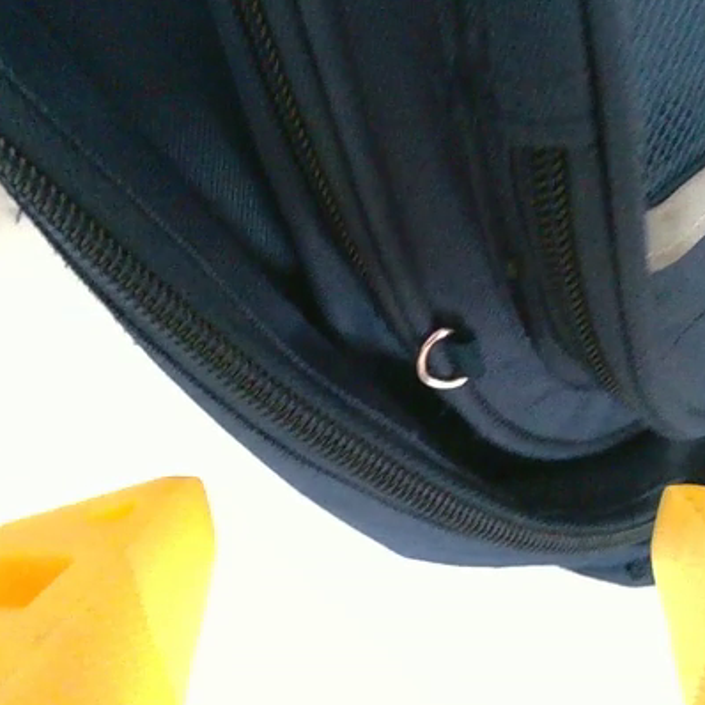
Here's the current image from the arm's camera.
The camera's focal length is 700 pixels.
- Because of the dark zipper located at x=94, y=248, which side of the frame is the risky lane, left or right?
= left
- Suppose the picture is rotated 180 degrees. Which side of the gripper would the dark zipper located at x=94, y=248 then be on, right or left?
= right
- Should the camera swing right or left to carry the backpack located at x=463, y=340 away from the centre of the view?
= left
